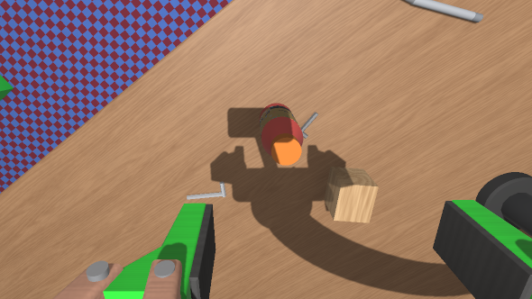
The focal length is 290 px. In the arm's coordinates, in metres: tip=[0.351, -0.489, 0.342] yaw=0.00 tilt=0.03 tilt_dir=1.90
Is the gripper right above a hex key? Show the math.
Hex key: pixel (307, 123)
Where the gripper would land: (268, 84)
Gap right in the picture ≈ 0.054 m
Gap up in the picture ≈ -0.054 m
Picture right, in the arm's axes = (cos(yaw), sin(yaw)) = (cos(0.00), sin(0.00)) = (1.000, 0.000)
Picture up, in the arm's axes = (-sin(yaw), cos(yaw)) = (0.000, 1.000)
Move = gap right × picture right + gap up × picture up = 0.054 × (1.000, 0.000) + (-0.054) × (0.000, 1.000) = (0.054, -0.054) m
Goal = tip + move = (0.351, -0.489) + (0.054, -0.054) = (0.405, -0.543) m
Distance to move = √(0.054² + (-0.054)²) = 0.076 m
Lined up (within 0.02 m)? 0.076 ≥ 0.02, so no
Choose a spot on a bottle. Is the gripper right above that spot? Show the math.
Bottle: pixel (280, 134)
Where the gripper would land: (268, 84)
Gap right in the picture ≈ 0.006 m
Gap up in the picture ≈ -0.035 m
Picture right, in the arm's axes = (cos(yaw), sin(yaw)) = (cos(0.00), sin(0.00)) = (1.000, 0.000)
Picture up, in the arm's axes = (-sin(yaw), cos(yaw)) = (0.000, 1.000)
Move = gap right × picture right + gap up × picture up = 0.006 × (1.000, 0.000) + (-0.035) × (0.000, 1.000) = (0.006, -0.035) m
Goal = tip + move = (0.351, -0.489) + (0.006, -0.035) = (0.357, -0.524) m
Distance to move = √(0.006² + (-0.035)²) = 0.036 m
Lined up (within 0.02 m)? 0.036 ≥ 0.02, so no
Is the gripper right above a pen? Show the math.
Pen: pixel (443, 7)
Where the gripper would land: (268, 84)
Gap right in the picture ≈ 0.203 m
Gap up in the picture ≈ 0.087 m
Picture right, in the arm's axes = (cos(yaw), sin(yaw)) = (cos(0.00), sin(0.00)) = (1.000, 0.000)
Picture up, in the arm's axes = (-sin(yaw), cos(yaw)) = (0.000, 1.000)
Move = gap right × picture right + gap up × picture up = 0.203 × (1.000, 0.000) + 0.087 × (0.000, 1.000) = (0.203, 0.087) m
Goal = tip + move = (0.351, -0.489) + (0.203, 0.087) = (0.554, -0.402) m
Distance to move = √(0.203² + 0.087²) = 0.221 m
Lined up (within 0.02 m)? 0.221 ≥ 0.02, so no
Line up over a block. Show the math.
Block: pixel (350, 194)
Where the gripper would land: (268, 84)
Gap right in the picture ≈ 0.104 m
Gap up in the picture ≈ -0.137 m
Picture right, in the arm's axes = (cos(yaw), sin(yaw)) = (cos(0.00), sin(0.00)) = (1.000, 0.000)
Picture up, in the arm's axes = (-sin(yaw), cos(yaw)) = (0.000, 1.000)
Move = gap right × picture right + gap up × picture up = 0.104 × (1.000, 0.000) + (-0.137) × (0.000, 1.000) = (0.104, -0.137) m
Goal = tip + move = (0.351, -0.489) + (0.104, -0.137) = (0.455, -0.626) m
Distance to move = √(0.104² + (-0.137)²) = 0.172 m
Lined up before the move (within 0.02 m)? 0.172 ≥ 0.02, so no
